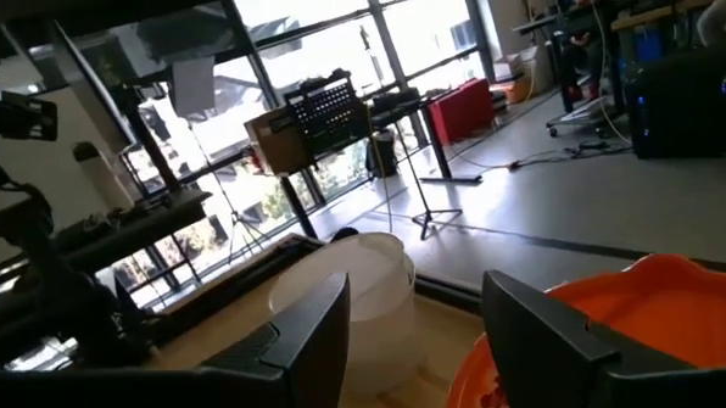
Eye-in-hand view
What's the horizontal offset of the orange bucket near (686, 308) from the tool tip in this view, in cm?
right 14.3 cm
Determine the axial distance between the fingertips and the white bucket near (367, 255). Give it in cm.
32.2 cm
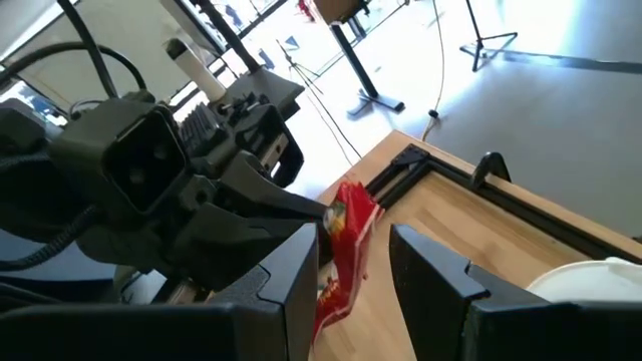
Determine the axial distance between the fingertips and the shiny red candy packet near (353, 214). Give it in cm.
1.0 cm
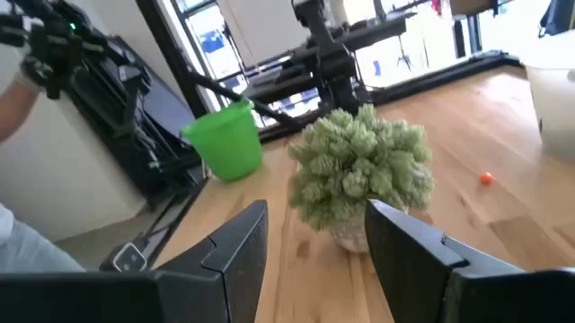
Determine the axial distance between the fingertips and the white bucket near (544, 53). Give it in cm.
28.2 cm
